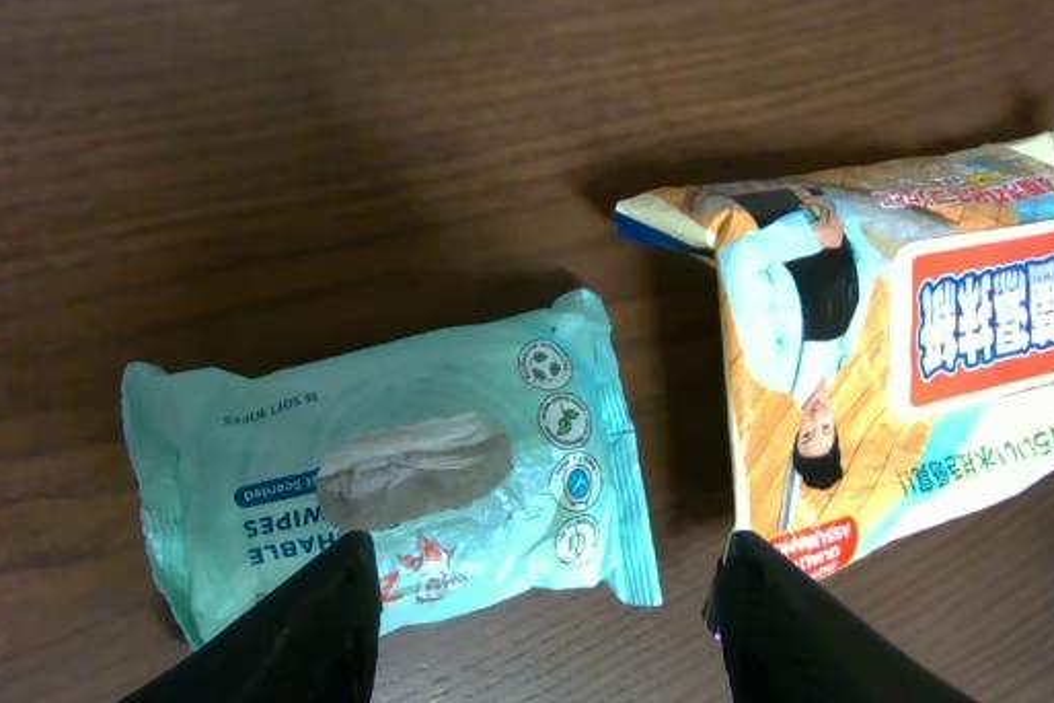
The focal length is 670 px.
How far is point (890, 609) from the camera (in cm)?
21.8
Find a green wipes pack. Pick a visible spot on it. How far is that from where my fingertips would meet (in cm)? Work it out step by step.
Where the fingertips would meet: at (536, 570), depth ≈ 9.5 cm
Green wipes pack: at (444, 438), depth ≈ 15.3 cm
Forward = object depth - fingertip depth = 15.3 - 9.5 = 5.8 cm
Right of the fingertips ≈ -2.2 cm
Down from the fingertips ≈ -1.0 cm
Straight-line distance = √(forward² + right² + down²) = √(5.8² + (-2.2)² + (-1.0)²) = 6.3 cm
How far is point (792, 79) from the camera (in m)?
0.24
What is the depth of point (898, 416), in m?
0.18
